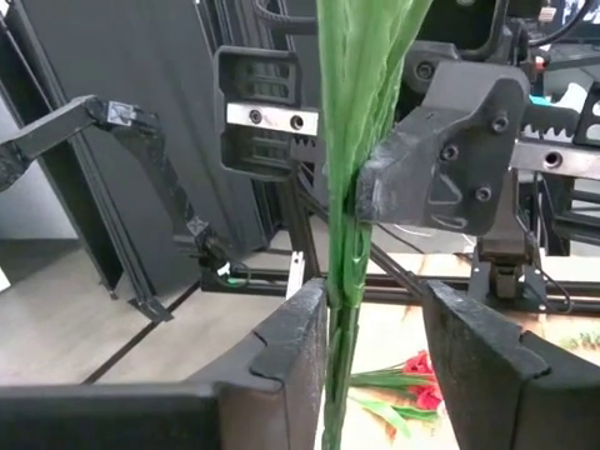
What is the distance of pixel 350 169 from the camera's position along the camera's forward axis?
0.088m

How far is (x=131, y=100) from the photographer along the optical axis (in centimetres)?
222.5

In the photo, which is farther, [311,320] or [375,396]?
[375,396]

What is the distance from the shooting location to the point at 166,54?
7.469 ft

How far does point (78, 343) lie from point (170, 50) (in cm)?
172.2

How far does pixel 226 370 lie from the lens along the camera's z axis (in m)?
0.062

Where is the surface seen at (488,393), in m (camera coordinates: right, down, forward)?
(0.032, 0.029, 0.066)

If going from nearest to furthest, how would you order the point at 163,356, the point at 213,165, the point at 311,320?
the point at 311,320 < the point at 163,356 < the point at 213,165

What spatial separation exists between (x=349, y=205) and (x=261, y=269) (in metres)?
0.856

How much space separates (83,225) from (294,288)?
229.8 centimetres

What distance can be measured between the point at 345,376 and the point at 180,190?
74.6 cm

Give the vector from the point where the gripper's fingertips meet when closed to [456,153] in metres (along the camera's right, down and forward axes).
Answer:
(0.032, -0.043, 0.027)

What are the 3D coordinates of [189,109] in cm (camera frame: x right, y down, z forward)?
(-63.5, -67.3, 242.7)

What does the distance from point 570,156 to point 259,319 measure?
7.130 ft

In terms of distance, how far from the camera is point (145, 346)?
7.351ft

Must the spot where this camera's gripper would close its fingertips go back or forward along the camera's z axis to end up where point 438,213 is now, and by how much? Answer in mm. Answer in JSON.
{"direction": "forward", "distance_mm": 20}

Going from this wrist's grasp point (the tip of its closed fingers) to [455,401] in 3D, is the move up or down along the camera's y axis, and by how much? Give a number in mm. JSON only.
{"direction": "down", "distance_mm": 18}

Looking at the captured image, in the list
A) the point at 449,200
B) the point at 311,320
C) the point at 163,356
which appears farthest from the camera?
the point at 163,356

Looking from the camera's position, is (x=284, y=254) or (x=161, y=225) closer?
(x=161, y=225)

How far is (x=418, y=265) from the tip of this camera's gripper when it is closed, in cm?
75.7

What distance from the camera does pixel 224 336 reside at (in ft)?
7.056

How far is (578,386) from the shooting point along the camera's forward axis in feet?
0.145

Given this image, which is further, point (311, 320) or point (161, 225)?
point (161, 225)

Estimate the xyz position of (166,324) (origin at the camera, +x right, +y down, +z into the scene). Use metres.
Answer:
(-0.748, 0.565, 2.384)

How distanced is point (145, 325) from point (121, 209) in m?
0.677

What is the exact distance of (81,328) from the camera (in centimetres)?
256.0

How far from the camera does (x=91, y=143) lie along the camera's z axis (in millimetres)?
2169
